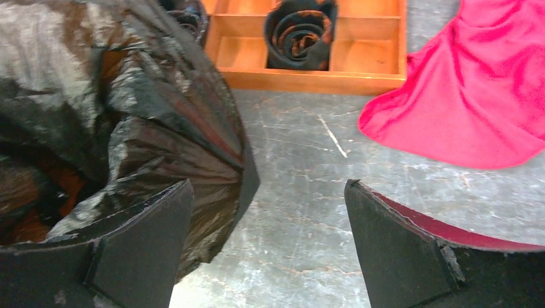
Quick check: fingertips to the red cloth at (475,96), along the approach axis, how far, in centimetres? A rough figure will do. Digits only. 19
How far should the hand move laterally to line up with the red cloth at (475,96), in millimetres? right 256
